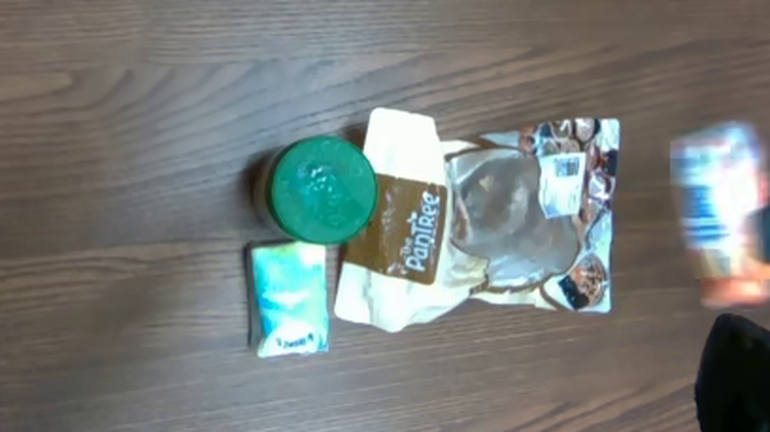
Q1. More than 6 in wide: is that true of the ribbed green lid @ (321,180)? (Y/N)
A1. N

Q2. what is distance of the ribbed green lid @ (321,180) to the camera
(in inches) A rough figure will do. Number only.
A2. 15

